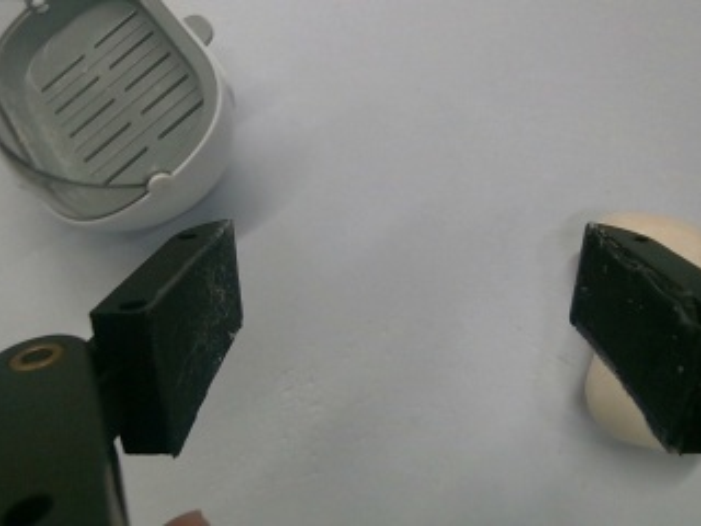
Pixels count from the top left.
### Who's closer to the camera, the soap at x=616, y=408 or the dish at x=112, y=104?
The soap.

### Depth-wise, the surface at x=147, y=292 or the surface at x=248, y=239: which comes first?
The surface at x=147, y=292.

### quick check: the surface at x=250, y=49 or the surface at x=399, y=264 closer to cam?
The surface at x=399, y=264.

### Range to the surface at x=189, y=209? Answer in cm.
22.6cm.

### Which is closest to the camera between the surface at x=33, y=312 and the surface at x=362, y=82?
The surface at x=33, y=312.

### Length of the straight line joining the surface at x=189, y=209 and the soap at x=616, y=408? Answer in cm.
19.5cm.

